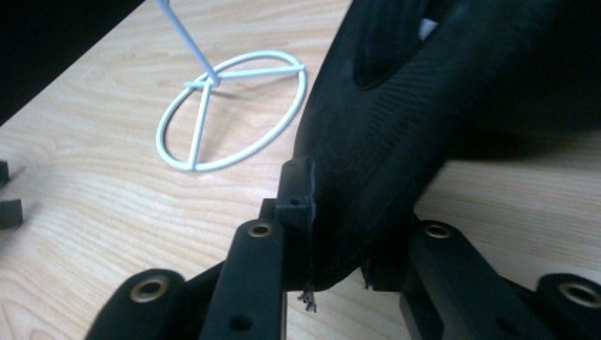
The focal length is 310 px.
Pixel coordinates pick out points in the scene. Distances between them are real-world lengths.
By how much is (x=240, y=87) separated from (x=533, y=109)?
213mm

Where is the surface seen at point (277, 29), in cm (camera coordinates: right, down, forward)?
(-2.4, -14.6, 31.8)

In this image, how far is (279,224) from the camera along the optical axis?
3.00 inches

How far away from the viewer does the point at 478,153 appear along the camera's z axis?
158mm

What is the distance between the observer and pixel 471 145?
0.16 m

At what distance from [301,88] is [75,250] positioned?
0.20 metres

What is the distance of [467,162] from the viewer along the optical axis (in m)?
0.16

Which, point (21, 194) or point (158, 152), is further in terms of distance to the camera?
point (21, 194)

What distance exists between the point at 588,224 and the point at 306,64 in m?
0.21

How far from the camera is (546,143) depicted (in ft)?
0.49

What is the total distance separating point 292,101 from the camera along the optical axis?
23.5 cm

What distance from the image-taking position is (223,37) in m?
0.35

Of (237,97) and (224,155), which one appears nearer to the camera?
(224,155)

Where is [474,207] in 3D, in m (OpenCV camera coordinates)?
(0.081, 0.018, 0.143)

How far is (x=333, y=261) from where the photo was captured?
7.9cm

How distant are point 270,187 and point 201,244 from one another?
0.174ft

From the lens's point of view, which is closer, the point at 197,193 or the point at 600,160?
the point at 600,160
